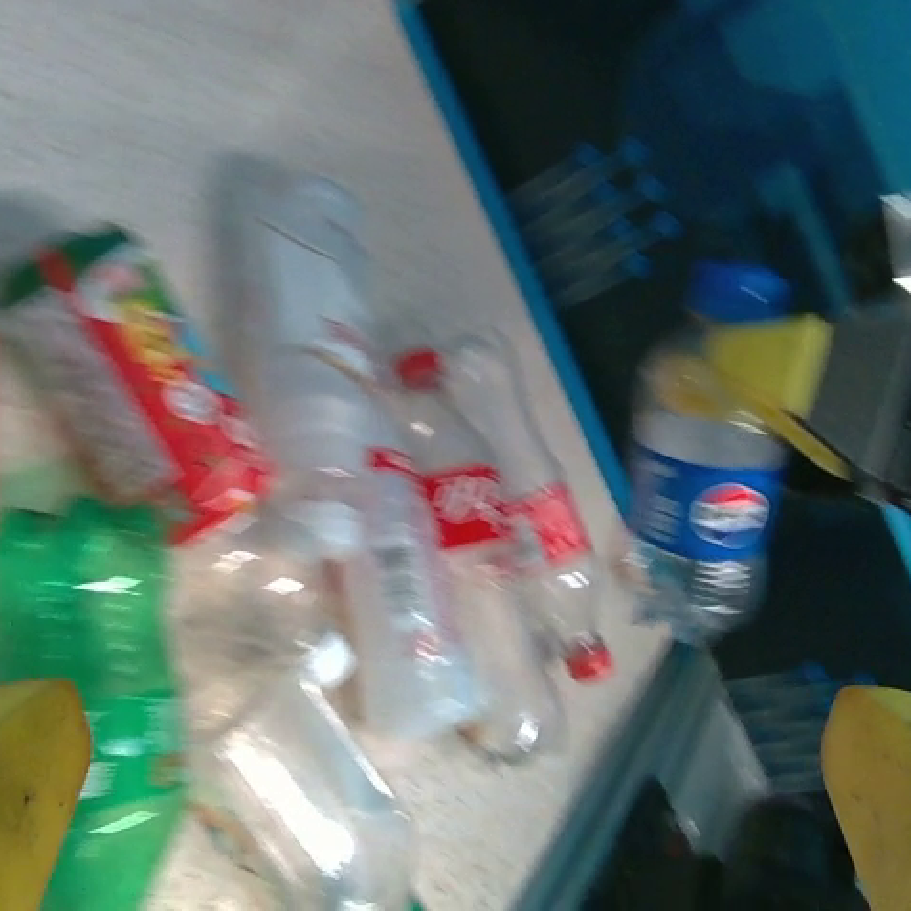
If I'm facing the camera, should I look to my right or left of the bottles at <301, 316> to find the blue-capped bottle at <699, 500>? left
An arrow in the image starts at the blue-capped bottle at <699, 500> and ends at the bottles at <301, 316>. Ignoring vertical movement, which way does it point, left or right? left
